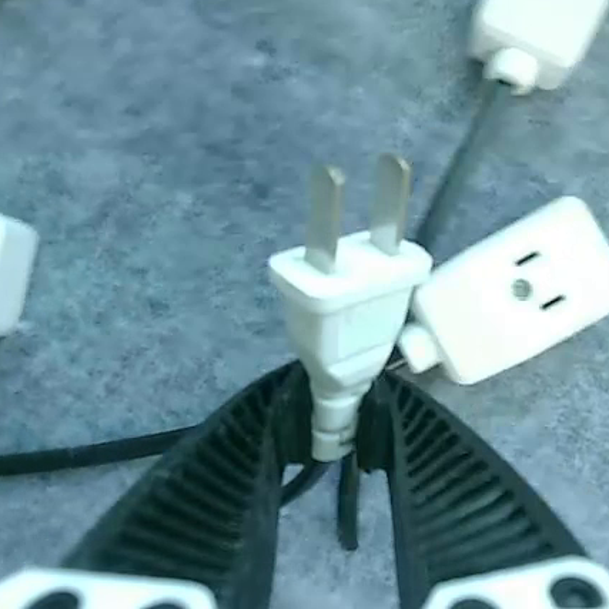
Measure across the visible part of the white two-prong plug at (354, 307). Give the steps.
Physical size ≈ 2.1 cm
Endpoints: (287, 324), (412, 294)
Size in the image = √((412 − 287)² + (324 − 294)²) = 129 px
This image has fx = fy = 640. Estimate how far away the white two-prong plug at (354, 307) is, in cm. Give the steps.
Depth = focal length × physical size / size in the image = 640 × 2.1 / 129 = 10.4 cm
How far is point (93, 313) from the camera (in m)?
0.16
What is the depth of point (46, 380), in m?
0.16
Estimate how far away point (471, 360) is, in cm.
14.6
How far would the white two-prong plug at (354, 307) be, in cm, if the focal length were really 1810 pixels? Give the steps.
Depth = focal length × physical size / size in the image = 1810 × 2.1 / 129 = 29.5 cm
